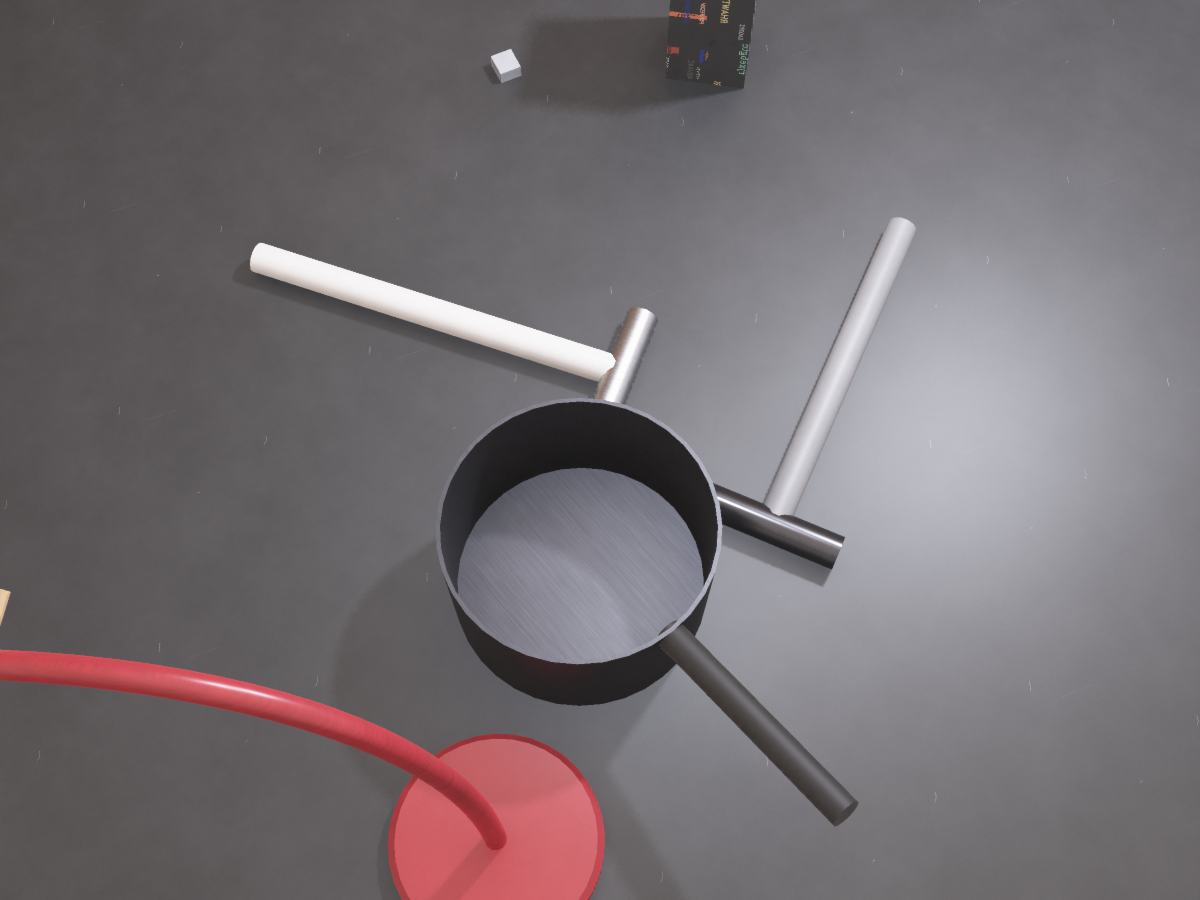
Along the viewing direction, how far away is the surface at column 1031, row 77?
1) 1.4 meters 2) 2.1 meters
1
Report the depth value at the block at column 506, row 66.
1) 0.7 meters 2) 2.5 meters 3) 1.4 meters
3
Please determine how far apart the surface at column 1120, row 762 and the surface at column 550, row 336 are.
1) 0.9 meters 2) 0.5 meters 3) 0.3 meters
2
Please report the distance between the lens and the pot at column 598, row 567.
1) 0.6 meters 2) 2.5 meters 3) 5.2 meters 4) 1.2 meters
4
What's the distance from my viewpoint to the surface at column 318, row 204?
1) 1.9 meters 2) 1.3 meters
2
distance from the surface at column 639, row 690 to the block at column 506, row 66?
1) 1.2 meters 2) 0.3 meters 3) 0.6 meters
3
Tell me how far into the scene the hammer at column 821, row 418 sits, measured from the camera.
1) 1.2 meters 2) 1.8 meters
1
